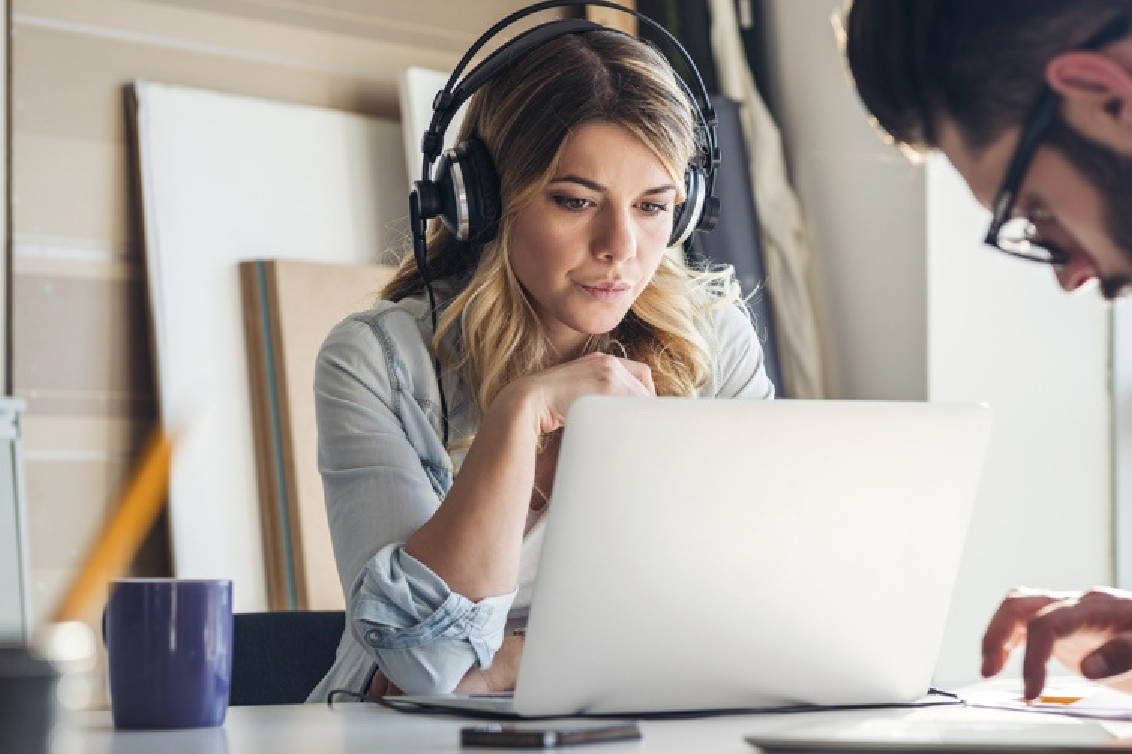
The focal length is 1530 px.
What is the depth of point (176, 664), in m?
1.142
